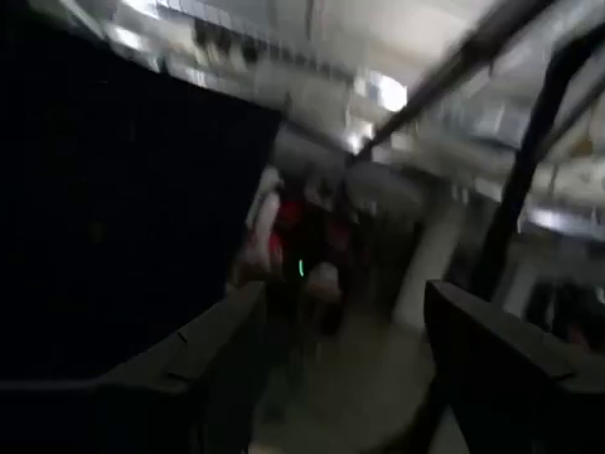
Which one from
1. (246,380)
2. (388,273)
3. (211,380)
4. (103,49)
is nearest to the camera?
(211,380)

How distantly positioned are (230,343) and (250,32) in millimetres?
3201

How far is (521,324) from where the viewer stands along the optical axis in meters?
0.076

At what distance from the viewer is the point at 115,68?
154.2 centimetres

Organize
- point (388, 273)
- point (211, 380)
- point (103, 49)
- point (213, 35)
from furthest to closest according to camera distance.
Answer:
1. point (388, 273)
2. point (213, 35)
3. point (103, 49)
4. point (211, 380)

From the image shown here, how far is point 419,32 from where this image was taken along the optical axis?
232.0 centimetres

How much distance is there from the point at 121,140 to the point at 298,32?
1.718 metres

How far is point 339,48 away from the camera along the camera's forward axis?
2.733m

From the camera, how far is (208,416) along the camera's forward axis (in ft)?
0.210

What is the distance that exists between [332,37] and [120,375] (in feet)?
9.548

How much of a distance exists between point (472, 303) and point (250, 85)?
11.207 ft

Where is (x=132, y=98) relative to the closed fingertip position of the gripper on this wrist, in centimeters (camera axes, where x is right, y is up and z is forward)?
(-66.8, 51.5, 148.1)

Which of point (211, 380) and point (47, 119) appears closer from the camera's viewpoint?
point (211, 380)

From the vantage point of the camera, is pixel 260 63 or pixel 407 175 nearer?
pixel 260 63

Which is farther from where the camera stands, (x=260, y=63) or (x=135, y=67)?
(x=260, y=63)

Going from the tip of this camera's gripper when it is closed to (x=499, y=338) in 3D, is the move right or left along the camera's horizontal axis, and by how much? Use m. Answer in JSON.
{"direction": "right", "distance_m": 0.023}

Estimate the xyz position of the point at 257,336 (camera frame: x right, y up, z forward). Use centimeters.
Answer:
(-1.0, -2.5, 9.4)

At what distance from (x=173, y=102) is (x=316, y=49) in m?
1.617

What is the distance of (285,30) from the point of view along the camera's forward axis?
9.322 ft

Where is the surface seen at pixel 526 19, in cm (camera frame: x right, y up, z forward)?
(80.6, 74.6, 144.2)

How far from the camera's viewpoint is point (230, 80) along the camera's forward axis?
328.5 cm

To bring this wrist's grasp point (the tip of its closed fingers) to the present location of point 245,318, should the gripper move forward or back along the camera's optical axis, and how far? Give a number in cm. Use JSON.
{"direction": "back", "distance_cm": 2.7}

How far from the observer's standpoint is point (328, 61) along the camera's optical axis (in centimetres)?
290.9

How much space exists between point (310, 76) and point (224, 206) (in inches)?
74.69

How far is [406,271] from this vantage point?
16.163 feet

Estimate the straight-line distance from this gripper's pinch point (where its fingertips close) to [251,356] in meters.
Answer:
0.032

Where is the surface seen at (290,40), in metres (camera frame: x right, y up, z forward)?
(-0.083, 1.314, 2.889)
